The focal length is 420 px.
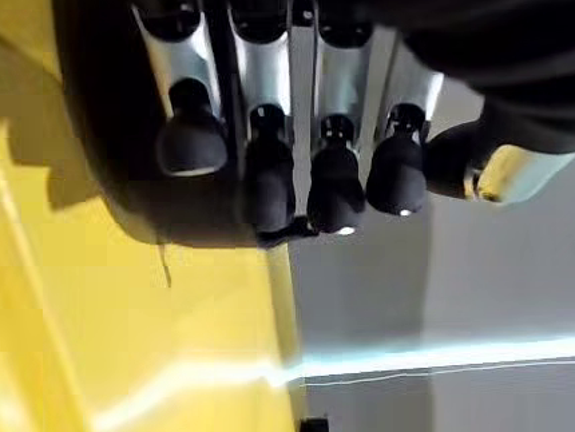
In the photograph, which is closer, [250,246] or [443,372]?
[250,246]

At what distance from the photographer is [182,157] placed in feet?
0.265

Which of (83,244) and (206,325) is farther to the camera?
(206,325)

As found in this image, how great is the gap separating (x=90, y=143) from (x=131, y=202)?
16mm

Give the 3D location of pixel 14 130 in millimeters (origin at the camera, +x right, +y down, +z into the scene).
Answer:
(-40, -12, 65)

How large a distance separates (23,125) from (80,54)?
0.96 inches

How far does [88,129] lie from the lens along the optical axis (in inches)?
3.37

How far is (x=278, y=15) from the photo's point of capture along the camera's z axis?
79 millimetres

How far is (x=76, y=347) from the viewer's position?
0.073 meters

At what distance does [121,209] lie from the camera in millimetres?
93

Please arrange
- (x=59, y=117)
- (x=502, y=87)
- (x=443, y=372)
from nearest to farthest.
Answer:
(x=502, y=87), (x=59, y=117), (x=443, y=372)

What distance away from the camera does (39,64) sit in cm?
7.2

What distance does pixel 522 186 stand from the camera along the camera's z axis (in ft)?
0.274

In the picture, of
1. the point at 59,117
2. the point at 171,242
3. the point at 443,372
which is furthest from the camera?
the point at 443,372

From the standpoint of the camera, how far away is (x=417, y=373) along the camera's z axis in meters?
0.732

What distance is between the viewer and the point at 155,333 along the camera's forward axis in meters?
0.102

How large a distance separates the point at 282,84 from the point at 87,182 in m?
0.044

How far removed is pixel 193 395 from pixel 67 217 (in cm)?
6.9

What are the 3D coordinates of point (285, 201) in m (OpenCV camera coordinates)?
(0.000, -0.003, 0.091)

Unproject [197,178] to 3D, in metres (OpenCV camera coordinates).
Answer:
(-0.022, -0.009, 0.108)

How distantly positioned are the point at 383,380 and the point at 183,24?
0.772 m

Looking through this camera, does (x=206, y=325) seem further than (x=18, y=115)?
Yes
